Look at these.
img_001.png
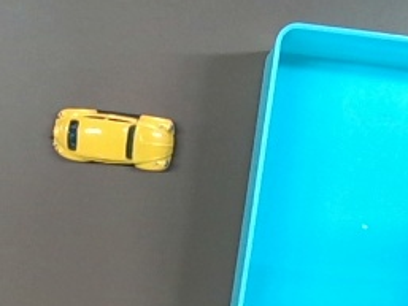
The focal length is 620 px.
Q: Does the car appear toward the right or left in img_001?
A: Left.
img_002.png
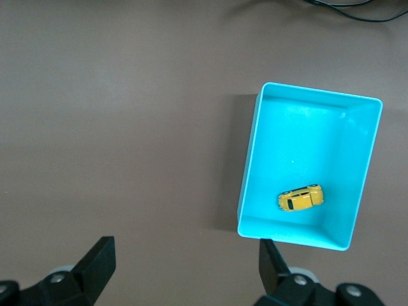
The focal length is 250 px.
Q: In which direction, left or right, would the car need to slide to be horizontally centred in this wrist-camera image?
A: Left.
